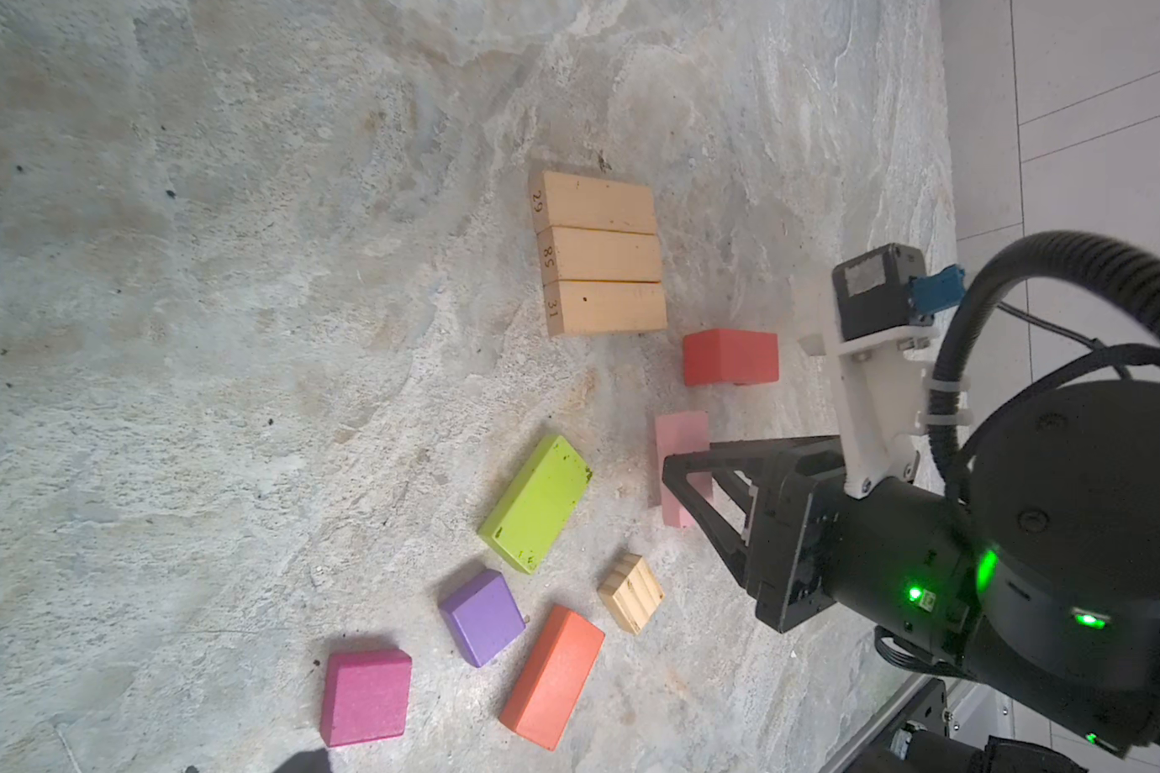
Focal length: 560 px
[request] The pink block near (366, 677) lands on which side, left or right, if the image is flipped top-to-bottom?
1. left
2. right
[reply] 1
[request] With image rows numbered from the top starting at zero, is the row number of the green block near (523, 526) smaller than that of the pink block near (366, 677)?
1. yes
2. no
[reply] 1
